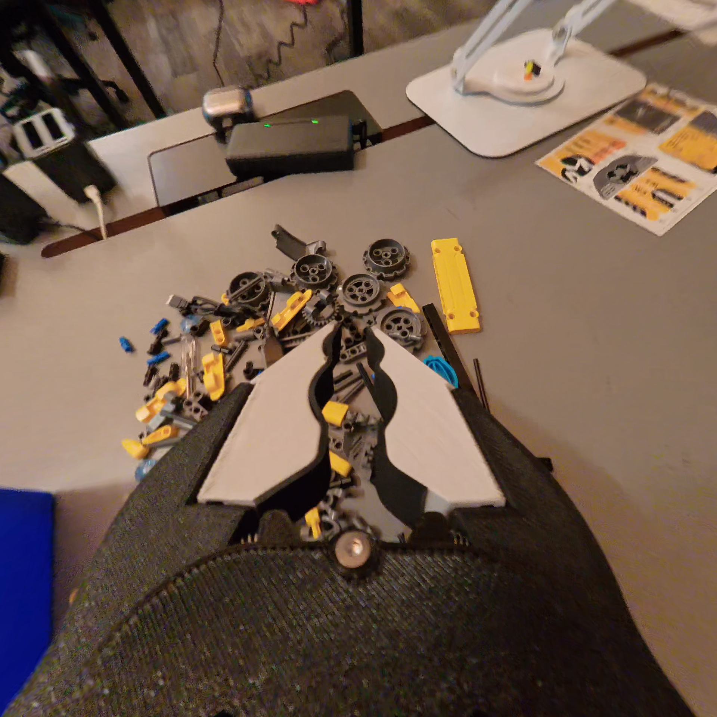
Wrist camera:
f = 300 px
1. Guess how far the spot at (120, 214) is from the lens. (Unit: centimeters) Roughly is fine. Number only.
31
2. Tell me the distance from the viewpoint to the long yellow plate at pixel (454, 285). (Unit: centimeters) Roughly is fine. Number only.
24
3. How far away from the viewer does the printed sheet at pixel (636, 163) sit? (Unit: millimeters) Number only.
287
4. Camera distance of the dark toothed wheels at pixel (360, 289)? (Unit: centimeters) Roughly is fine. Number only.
24
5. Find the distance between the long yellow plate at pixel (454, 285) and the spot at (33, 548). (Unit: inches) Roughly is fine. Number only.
13
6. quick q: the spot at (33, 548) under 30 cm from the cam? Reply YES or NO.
YES.
